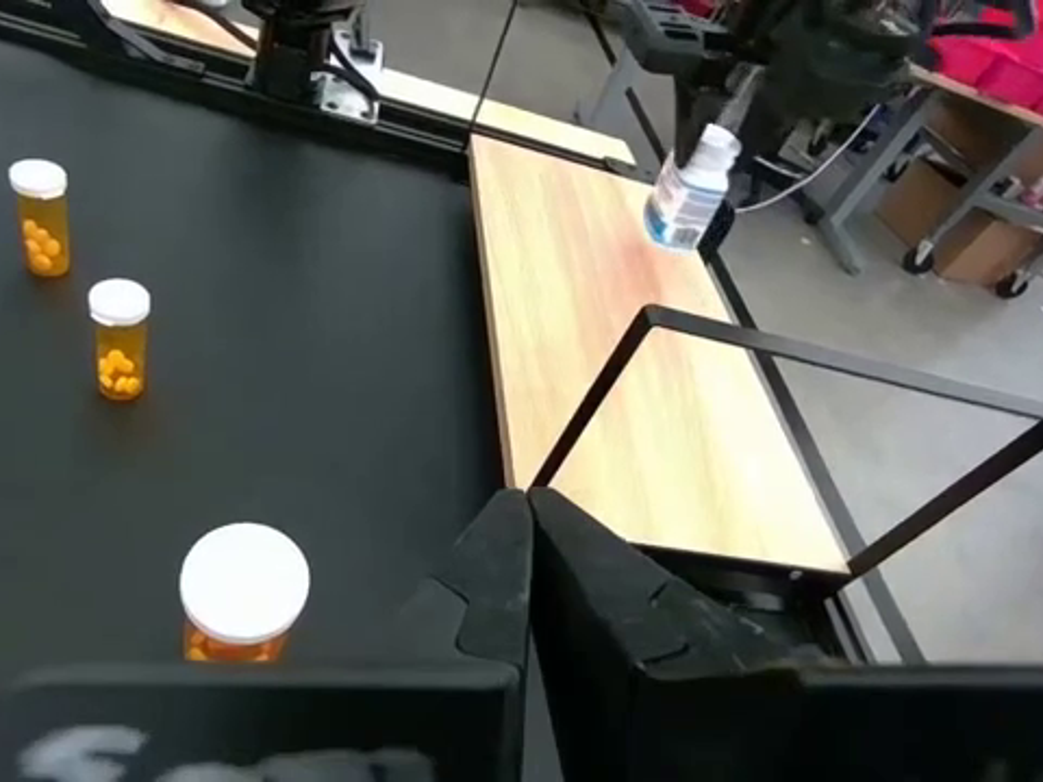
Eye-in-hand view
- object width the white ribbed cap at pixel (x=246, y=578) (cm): 4.4
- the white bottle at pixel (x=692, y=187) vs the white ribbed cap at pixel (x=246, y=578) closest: white ribbed cap
